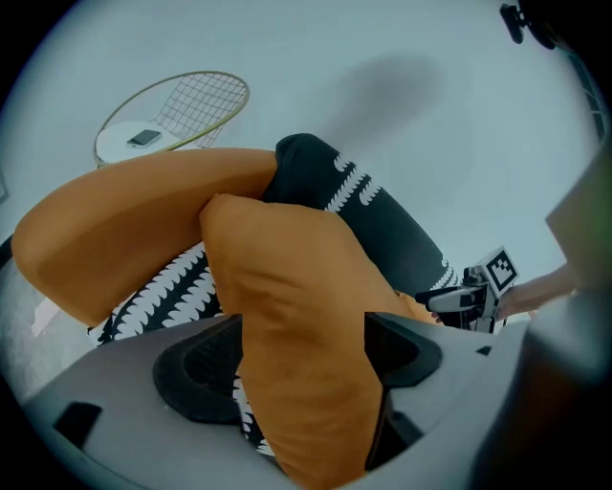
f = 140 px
What's the distance to the spot at pixel (256, 177) from the camera position? Give it in centimeters. Roughly is fine. -> 34
So how far away from us is the spot at pixel (327, 151) in this picture? Give it in centimeters. Roughly is fine. -> 43
What's the z-distance of the spot at pixel (424, 132) from the camera? Give it in centimeters. Roughly is fine. -> 34
Compute the depth of the spot at pixel (392, 174) in camera coordinates. Give it in centimeters. Roughly is fine. -> 45
Please compute the straight-line distance between the spot at pixel (315, 182) and the spot at pixel (256, 177). Give it in centimeters. Roughly is fine. -> 19
Can you measure the spot at pixel (377, 203) to the spot at pixel (403, 189)? Give it in centimeters. Roughly is fine. -> 13
Estimate the distance from the camera to the spot at pixel (377, 203). Give it in centimeters. Roughly is fine. -> 46
Let me know the depth of the spot at pixel (315, 182). Give it in centimeters. Roughly is fine. -> 45
